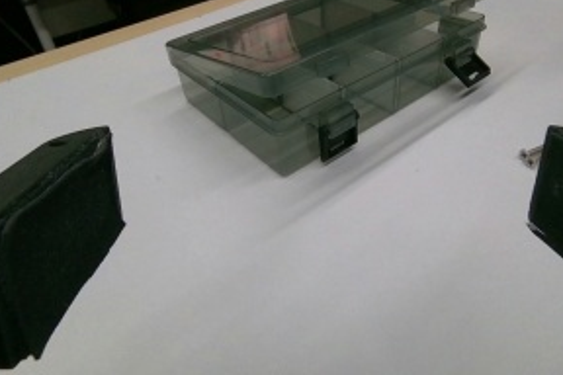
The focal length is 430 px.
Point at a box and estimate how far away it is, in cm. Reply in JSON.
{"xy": [305, 69], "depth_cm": 21.8}
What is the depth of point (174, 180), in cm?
25.3
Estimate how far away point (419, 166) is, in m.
0.245
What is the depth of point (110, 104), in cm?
33.4
